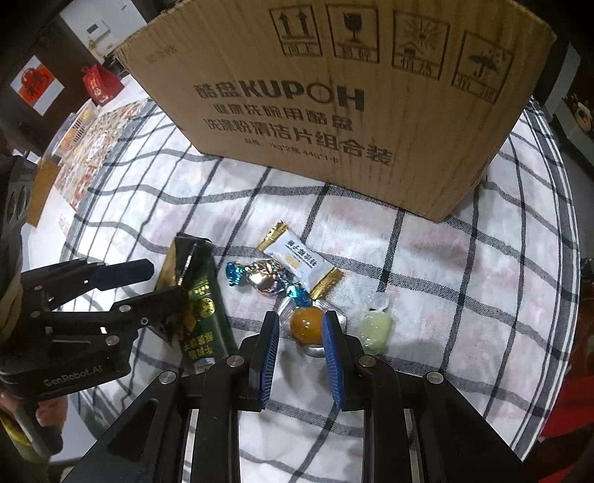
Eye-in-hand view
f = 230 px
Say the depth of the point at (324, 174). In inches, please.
6
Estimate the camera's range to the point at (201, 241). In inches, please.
6
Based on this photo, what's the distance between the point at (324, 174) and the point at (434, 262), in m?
0.10
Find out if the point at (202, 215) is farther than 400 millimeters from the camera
no
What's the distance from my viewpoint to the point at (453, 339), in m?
0.12
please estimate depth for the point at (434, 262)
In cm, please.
14
